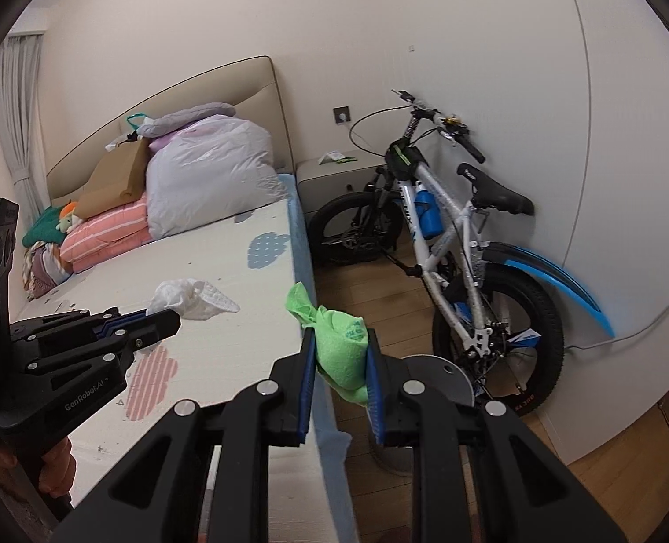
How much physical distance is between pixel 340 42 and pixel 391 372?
156.8cm

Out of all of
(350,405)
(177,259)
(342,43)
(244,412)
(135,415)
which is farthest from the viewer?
(342,43)

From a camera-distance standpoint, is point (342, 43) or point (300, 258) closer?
point (300, 258)

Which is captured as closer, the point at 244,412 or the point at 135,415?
the point at 244,412

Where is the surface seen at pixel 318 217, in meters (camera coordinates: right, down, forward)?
(-0.066, -0.221, 1.091)

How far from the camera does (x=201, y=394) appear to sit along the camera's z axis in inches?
12.83

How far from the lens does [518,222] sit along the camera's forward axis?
23.05 inches

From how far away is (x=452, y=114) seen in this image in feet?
2.372

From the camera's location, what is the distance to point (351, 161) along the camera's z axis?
48.94 inches

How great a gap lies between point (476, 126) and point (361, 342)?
31.43 inches

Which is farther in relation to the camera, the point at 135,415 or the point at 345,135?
the point at 345,135

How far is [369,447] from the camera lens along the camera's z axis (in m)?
0.651

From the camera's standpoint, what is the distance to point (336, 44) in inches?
41.43

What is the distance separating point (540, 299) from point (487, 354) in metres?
0.182

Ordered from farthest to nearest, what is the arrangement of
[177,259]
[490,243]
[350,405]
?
[350,405]
[177,259]
[490,243]

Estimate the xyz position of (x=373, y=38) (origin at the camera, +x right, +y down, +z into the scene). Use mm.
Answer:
(200, -1254, 1039)

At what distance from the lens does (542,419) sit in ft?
1.784

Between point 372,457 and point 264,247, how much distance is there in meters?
0.640

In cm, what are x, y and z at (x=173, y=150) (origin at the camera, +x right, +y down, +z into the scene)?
(-55.4, -41.1, 74.0)

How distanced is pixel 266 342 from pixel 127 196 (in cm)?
85.1

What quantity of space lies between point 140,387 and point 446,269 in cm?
86.4

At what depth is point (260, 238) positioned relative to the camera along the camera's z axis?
676mm

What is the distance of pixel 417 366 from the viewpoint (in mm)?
584
